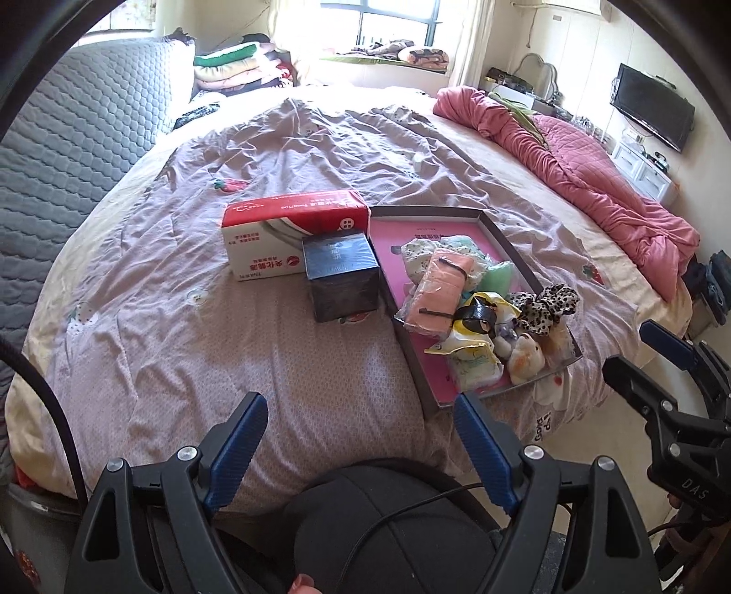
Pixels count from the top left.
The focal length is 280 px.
Q1. Judge whether the surface at [158, 287] lies more than 25 inches away from the camera.
A1. no

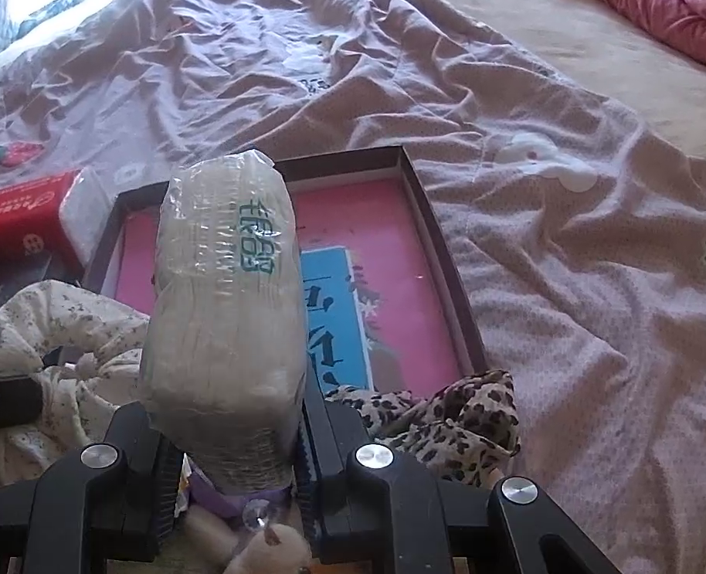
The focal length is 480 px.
Q2. Judge whether the surface at [640, 272] lies more than 26 inches away from the camera.
A2. no

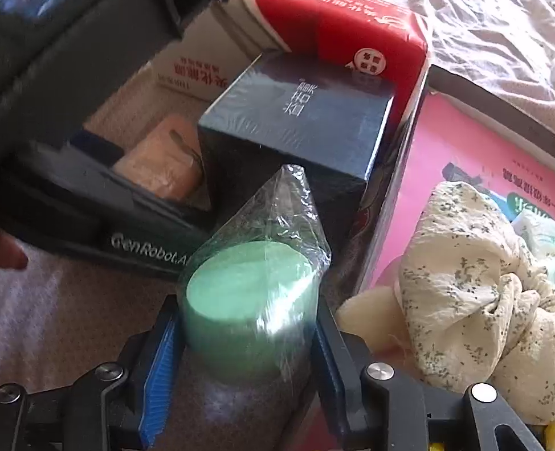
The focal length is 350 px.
Q3. Judge whether the surface at [207, 145] lies more than 8.9 inches away from the camera.
A3. no

